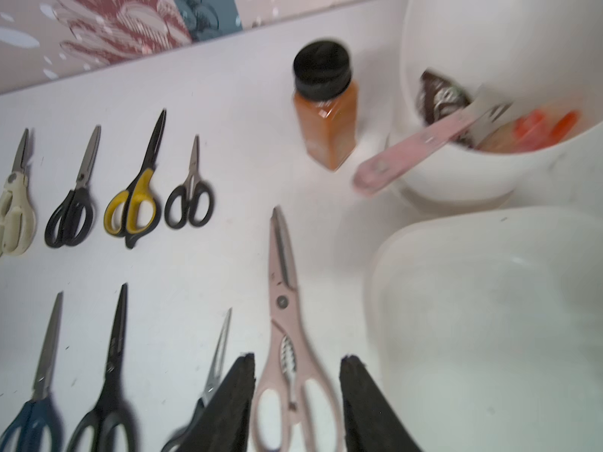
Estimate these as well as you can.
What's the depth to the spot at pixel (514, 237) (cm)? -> 21.8 centimeters.
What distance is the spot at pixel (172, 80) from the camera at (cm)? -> 35.2 centimeters.
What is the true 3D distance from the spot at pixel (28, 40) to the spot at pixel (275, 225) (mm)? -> 522 millimeters.
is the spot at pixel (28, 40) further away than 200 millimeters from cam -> Yes.
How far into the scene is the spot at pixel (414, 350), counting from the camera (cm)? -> 21.2 centimeters.
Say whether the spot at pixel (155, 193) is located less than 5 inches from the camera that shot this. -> No.
